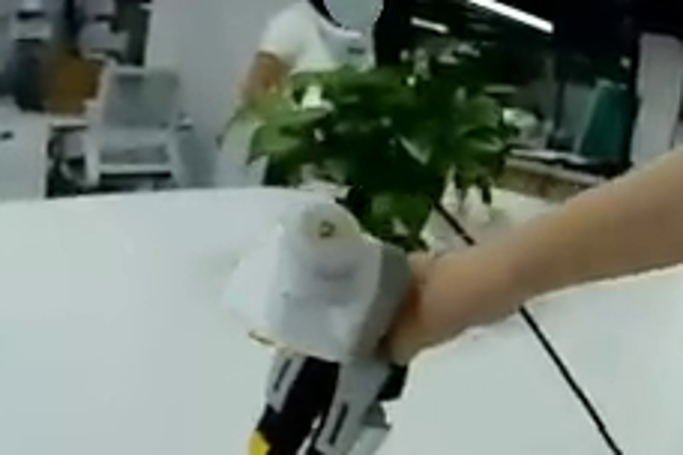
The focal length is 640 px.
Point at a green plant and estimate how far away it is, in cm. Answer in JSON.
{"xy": [405, 130], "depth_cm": 74.8}
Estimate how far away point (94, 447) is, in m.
0.42
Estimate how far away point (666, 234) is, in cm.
28.1
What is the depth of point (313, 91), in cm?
83.0
